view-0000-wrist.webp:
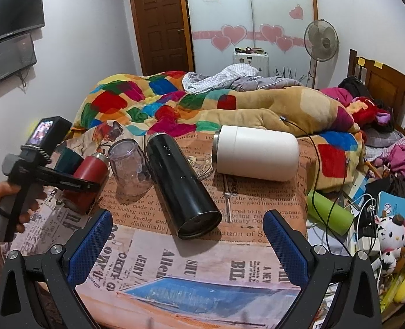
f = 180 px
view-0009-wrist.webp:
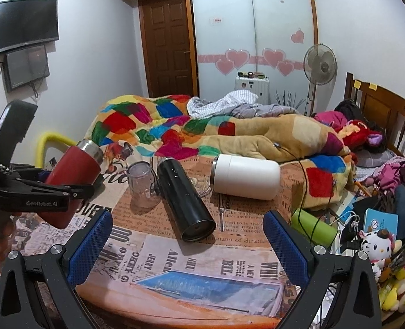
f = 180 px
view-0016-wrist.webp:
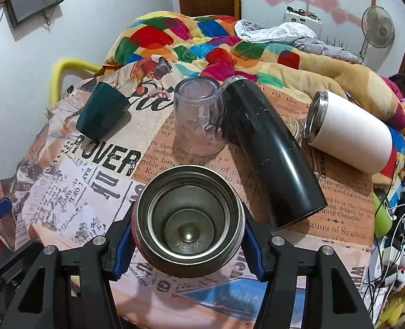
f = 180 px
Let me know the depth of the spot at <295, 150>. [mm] 163 millimetres
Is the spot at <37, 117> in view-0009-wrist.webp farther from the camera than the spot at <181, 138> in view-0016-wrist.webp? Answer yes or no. yes
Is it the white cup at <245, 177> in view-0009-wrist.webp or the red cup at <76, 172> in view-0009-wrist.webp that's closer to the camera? the red cup
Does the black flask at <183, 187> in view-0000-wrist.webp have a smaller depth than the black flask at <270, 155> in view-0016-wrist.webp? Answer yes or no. no
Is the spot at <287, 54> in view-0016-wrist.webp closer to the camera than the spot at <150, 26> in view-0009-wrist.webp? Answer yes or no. yes
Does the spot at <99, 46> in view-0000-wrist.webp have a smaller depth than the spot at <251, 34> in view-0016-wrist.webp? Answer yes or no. no
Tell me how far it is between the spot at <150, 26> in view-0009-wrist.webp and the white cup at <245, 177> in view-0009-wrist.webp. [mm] 2992 millimetres
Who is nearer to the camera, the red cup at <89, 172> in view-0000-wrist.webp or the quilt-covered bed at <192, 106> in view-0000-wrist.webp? the red cup
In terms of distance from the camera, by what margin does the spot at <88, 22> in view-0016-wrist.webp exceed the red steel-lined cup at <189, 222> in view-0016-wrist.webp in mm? 780 millimetres
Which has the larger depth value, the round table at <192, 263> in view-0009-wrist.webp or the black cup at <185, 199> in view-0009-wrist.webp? the black cup
